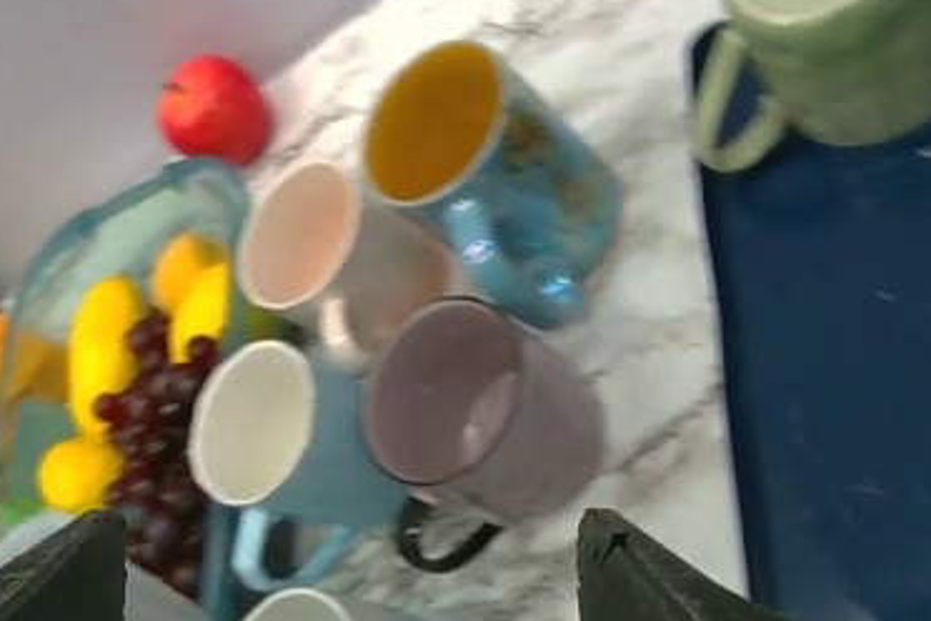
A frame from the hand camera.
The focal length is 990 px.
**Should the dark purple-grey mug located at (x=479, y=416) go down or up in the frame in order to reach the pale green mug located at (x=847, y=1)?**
Up.

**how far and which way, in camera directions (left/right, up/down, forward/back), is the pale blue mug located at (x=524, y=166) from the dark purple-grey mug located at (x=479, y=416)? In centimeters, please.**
Right: 1.3cm; up: 11.3cm; back: 8.0cm.

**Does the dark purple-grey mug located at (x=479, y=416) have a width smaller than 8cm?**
No.

